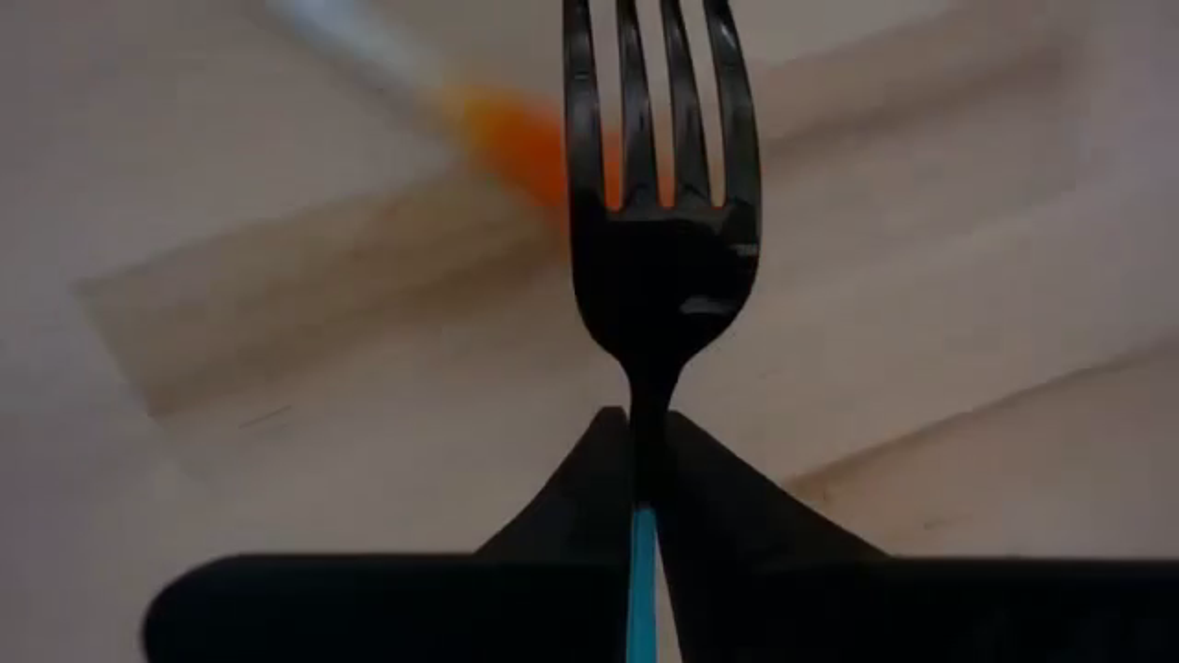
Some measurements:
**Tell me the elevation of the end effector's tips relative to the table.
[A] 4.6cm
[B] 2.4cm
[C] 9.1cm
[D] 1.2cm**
B

